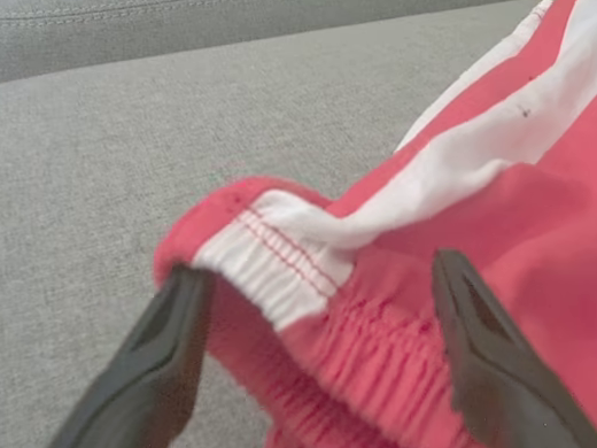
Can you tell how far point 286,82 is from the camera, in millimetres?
roughly 267 millimetres
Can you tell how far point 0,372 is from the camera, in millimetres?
roughly 150 millimetres
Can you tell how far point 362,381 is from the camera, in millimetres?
roughly 96 millimetres
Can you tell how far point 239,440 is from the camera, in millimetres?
roughly 136 millimetres
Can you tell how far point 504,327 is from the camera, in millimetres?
roughly 84 millimetres
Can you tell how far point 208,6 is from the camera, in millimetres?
roughly 443 millimetres
